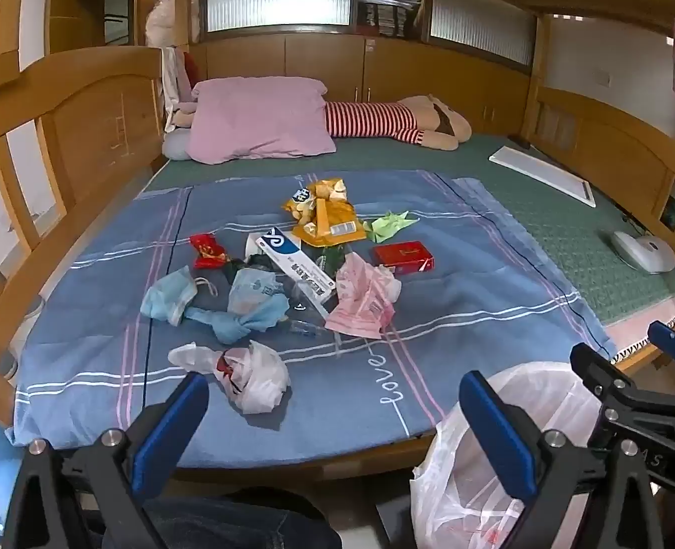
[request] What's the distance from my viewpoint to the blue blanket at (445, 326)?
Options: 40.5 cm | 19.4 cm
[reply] 40.5 cm
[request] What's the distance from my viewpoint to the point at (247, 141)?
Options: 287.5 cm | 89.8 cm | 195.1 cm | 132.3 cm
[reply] 89.8 cm
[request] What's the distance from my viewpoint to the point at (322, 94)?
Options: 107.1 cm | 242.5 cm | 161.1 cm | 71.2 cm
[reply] 107.1 cm
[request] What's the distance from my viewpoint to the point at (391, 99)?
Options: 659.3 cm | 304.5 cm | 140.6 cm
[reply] 140.6 cm
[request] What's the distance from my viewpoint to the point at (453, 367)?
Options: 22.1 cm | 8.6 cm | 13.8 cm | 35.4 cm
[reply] 35.4 cm
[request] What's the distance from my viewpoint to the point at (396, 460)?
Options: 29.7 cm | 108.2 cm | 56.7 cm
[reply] 29.7 cm
